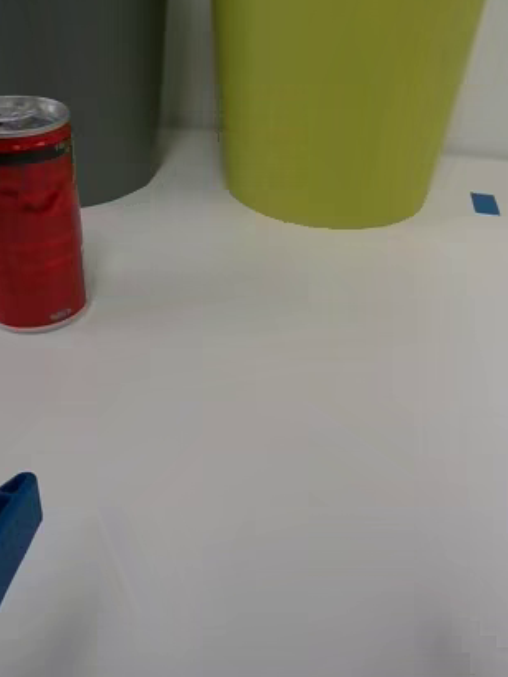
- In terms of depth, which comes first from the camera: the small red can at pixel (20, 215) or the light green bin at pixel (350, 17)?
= small red can
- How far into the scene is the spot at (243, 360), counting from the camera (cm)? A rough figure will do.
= 32
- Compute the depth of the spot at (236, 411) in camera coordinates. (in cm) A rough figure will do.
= 29
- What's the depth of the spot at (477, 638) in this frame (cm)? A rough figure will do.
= 21
